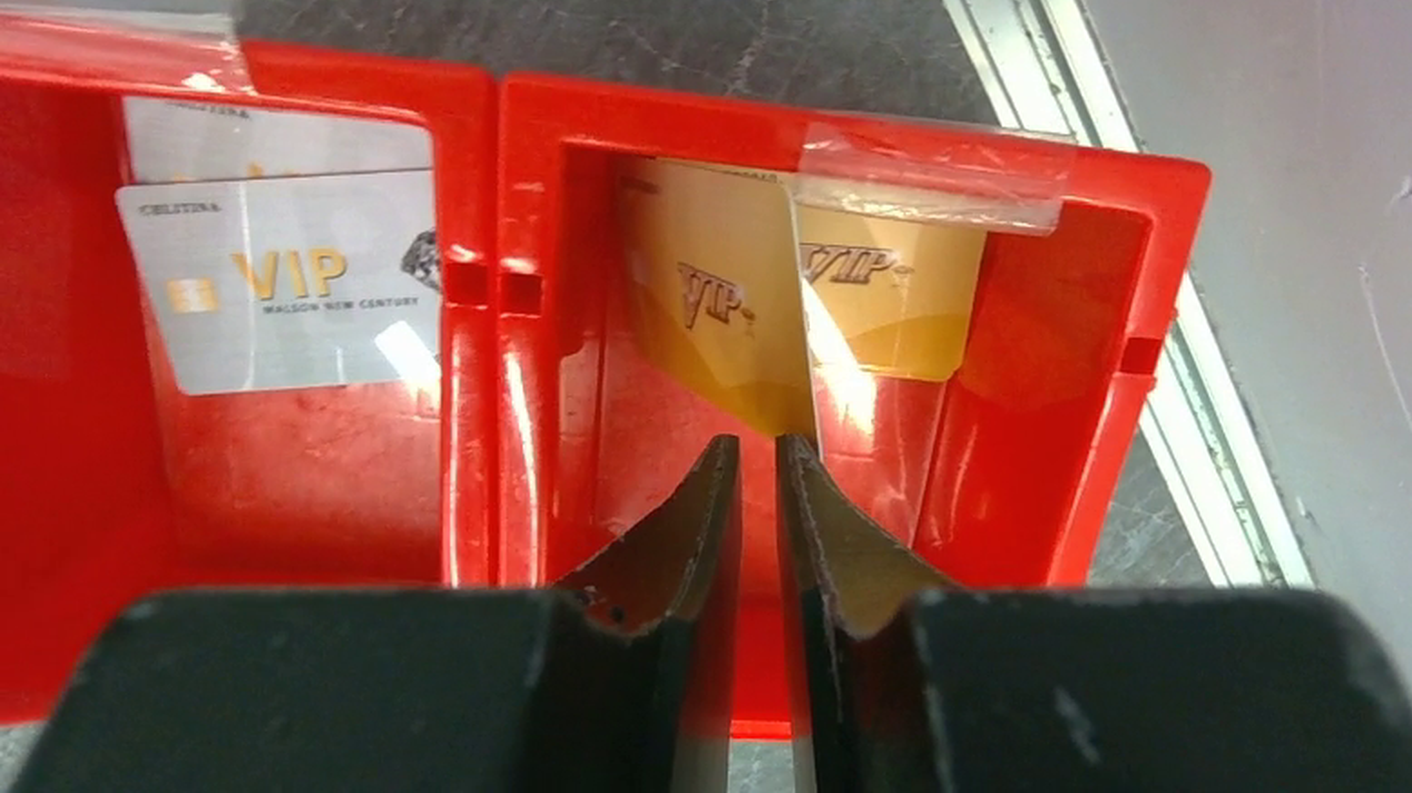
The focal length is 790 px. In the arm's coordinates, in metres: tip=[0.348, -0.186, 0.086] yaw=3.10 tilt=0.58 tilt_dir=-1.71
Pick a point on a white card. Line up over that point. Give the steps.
White card: at (285, 262)
Spot straight below the gripper: (745, 345)
Error right in the picture ≈ -0.115 m
Error up in the picture ≈ 0.026 m
Picture right, in the arm's axes = (cos(yaw), sin(yaw)) = (cos(3.10), sin(3.10)) = (-0.999, 0.042)
Picture up, in the arm's axes = (-sin(yaw), cos(yaw)) = (-0.042, -0.999)
Move = error right × picture right + error up × picture up = -0.115 × (-0.999, 0.042) + 0.026 × (-0.042, -0.999) = (0.114, -0.031) m
Target = tip + move = (0.348, -0.186) + (0.114, -0.031) = (0.462, -0.217) m
Length of the move = √(0.114² + (-0.031)²) = 0.118 m
Lined up to begin with (within 0.02 m)? 0.118 ≥ 0.02, so no
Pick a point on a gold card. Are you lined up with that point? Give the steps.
Gold card: at (708, 225)
Spot straight below the gripper: (745, 345)
Error right in the picture ≈ -0.009 m
Error up in the picture ≈ 0.041 m
Picture right, in the arm's axes = (cos(yaw), sin(yaw)) = (cos(3.10), sin(3.10)) = (-0.999, 0.042)
Picture up, in the arm's axes = (-sin(yaw), cos(yaw)) = (-0.042, -0.999)
Move = error right × picture right + error up × picture up = -0.009 × (-0.999, 0.042) + 0.041 × (-0.042, -0.999) = (0.007, -0.041) m
Target = tip + move = (0.348, -0.186) + (0.007, -0.041) = (0.355, -0.227) m
Length of the move = √(0.007² + (-0.041)²) = 0.042 m
Lined up (within 0.02 m)? 0.042 ≥ 0.02, so no
